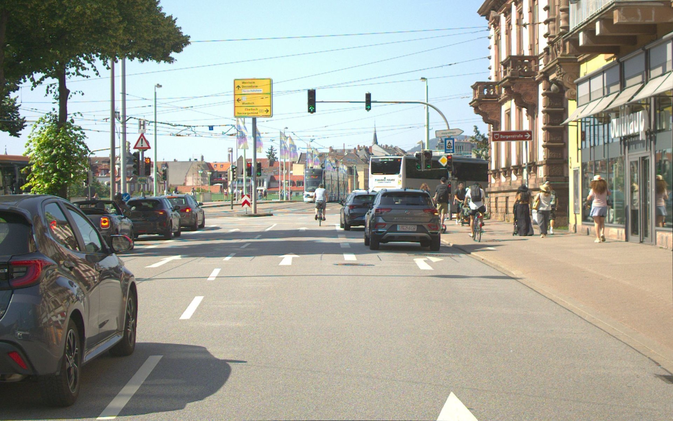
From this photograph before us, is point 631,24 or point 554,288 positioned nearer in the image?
point 554,288

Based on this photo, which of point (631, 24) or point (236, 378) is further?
point (631, 24)

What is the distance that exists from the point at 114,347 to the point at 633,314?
7489mm

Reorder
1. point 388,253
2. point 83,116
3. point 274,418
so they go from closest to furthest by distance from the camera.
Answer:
point 274,418, point 388,253, point 83,116

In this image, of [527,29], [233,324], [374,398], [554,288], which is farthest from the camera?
[527,29]

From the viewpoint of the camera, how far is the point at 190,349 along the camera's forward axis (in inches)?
448

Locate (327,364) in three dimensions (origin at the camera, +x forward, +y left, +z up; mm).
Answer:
(10206, 56, -1334)

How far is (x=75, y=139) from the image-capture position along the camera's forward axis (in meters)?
39.3

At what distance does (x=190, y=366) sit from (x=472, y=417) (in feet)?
9.85

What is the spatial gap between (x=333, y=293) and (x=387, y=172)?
49.4 meters

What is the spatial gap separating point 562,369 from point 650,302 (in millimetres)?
6066

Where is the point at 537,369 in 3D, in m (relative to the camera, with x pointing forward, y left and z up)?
(10.30, -1.74, -1.39)

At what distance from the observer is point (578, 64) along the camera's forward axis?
37.2 meters

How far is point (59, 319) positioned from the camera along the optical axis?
7568 mm

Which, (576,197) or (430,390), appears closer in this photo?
(430,390)

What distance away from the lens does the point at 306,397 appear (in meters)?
8.77

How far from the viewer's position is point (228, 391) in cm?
900

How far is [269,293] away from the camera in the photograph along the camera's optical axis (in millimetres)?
17101

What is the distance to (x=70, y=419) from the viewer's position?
8002 mm

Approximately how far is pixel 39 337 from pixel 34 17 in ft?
74.8

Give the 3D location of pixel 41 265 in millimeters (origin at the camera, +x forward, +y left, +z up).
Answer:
(7888, 1923, -384)

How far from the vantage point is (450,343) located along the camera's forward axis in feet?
38.6

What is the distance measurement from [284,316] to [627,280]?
23.8 feet
